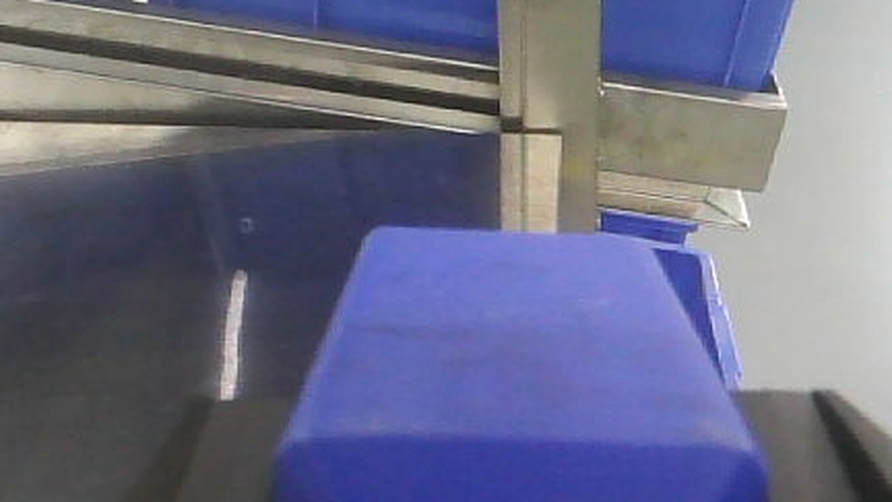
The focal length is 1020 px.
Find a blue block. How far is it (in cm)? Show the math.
Location: (519, 457)
Edges: (280, 468), (765, 474)
Size in pixels = √((765 − 280)² + (474 − 468)²) = 485 px
Real size ≈ 3.9 cm
Distance from the camera = focal length × real size / size in pixels = 1020 × 3.9 / 485 = 8.2 cm
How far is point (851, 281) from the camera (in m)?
1.74
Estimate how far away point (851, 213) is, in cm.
194.1
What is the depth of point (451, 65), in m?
0.69
